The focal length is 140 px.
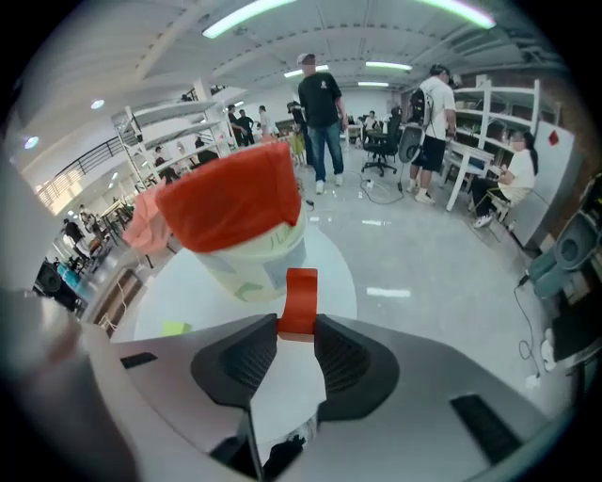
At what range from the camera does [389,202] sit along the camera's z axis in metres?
1.50

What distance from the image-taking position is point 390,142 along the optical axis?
5.764 feet

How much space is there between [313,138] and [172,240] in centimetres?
247.4

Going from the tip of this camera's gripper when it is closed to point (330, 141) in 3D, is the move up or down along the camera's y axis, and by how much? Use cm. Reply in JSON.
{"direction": "up", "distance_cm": 138.6}

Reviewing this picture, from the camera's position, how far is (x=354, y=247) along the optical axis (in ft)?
3.78

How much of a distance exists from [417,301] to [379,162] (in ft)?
7.79

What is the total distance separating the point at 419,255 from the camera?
0.97m

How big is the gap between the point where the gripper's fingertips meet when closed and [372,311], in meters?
0.91

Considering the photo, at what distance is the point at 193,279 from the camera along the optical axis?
0.27 m

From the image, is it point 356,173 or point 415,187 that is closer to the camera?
point 415,187

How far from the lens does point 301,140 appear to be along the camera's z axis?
2656 mm

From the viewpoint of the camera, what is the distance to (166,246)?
4.116ft

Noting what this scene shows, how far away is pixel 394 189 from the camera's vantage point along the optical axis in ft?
5.57

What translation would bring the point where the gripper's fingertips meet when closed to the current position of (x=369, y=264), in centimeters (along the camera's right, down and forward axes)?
(55.3, 9.5, 91.0)

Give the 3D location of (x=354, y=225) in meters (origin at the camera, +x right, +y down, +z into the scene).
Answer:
(0.552, -0.190, 1.332)

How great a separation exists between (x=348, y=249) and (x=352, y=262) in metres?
0.14

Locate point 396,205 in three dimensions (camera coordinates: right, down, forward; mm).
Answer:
(1159, -460, 1444)

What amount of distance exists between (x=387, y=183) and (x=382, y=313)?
1949mm

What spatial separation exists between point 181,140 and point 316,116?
4702 mm

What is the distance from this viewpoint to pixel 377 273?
0.95m

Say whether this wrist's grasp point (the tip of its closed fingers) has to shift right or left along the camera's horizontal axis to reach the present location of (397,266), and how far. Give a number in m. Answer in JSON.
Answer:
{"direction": "right", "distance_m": 0.768}

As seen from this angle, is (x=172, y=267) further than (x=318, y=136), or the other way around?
(x=318, y=136)

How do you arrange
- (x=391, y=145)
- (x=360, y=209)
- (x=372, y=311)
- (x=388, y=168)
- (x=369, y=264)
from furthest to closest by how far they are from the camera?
(x=388, y=168)
(x=391, y=145)
(x=360, y=209)
(x=369, y=264)
(x=372, y=311)

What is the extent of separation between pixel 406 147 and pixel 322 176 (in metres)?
1.17

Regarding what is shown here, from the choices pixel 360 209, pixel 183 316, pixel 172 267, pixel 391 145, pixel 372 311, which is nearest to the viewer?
pixel 183 316

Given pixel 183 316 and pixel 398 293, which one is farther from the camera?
pixel 398 293

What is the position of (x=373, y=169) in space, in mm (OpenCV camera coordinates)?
(1407, -1388, 2268)
